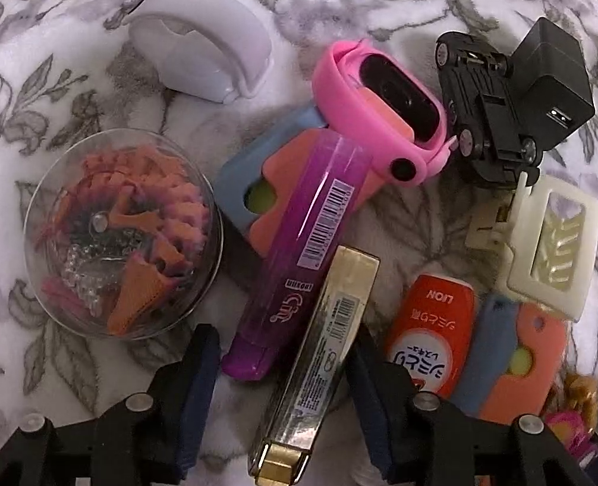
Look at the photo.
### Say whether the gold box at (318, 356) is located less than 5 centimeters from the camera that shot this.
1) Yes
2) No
2

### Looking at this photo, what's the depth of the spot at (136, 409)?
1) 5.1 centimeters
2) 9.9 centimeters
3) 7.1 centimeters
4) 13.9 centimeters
3

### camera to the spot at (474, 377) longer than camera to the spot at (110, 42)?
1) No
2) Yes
1

